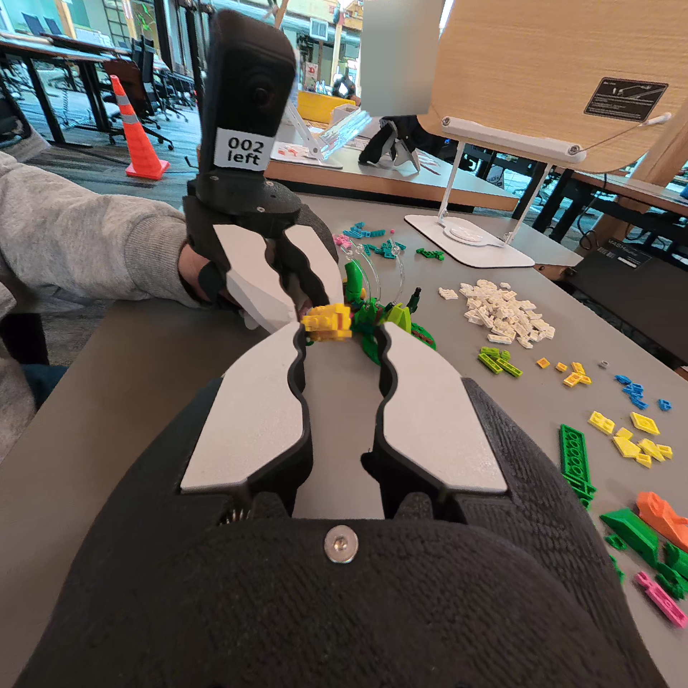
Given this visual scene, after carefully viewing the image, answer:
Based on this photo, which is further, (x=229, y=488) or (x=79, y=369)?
(x=79, y=369)

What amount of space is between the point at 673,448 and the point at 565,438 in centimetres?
10.0

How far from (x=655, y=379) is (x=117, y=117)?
17.994ft

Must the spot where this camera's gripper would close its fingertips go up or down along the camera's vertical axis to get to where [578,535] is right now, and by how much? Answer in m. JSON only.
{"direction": "down", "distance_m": 0.044}

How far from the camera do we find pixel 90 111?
12.106 feet

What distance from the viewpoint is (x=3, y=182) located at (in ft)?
0.810

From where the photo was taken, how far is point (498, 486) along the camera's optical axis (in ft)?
0.206

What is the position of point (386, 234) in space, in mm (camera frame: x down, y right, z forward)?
(-195, 76, 512)

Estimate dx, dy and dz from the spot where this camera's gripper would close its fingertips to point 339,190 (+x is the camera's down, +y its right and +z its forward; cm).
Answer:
(-35.0, -1.0, 52.7)

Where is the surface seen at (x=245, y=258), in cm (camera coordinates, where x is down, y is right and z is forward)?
(-4.9, -5.6, 16.5)

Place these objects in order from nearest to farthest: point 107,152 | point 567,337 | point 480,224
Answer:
point 567,337
point 480,224
point 107,152

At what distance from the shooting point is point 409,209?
653mm

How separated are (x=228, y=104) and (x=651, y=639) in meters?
0.359

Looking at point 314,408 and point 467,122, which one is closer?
point 314,408

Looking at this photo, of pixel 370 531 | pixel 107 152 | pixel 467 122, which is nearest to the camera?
pixel 370 531

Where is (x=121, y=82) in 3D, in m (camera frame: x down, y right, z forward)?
(-2.775, -2.364, 3.069)

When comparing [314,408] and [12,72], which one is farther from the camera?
[12,72]

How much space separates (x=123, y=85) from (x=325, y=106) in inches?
128.84

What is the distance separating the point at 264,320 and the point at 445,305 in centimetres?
26.5

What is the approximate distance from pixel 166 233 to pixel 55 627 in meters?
0.271

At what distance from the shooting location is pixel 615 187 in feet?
4.947

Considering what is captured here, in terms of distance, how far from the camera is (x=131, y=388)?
0.199 meters

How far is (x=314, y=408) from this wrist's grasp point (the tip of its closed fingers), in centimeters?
9.0

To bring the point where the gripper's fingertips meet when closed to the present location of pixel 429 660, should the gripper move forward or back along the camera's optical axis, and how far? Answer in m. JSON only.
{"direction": "back", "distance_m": 0.106}

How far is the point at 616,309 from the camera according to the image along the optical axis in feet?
1.521

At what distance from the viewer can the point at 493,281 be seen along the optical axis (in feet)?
1.414

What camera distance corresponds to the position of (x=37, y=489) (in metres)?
0.147
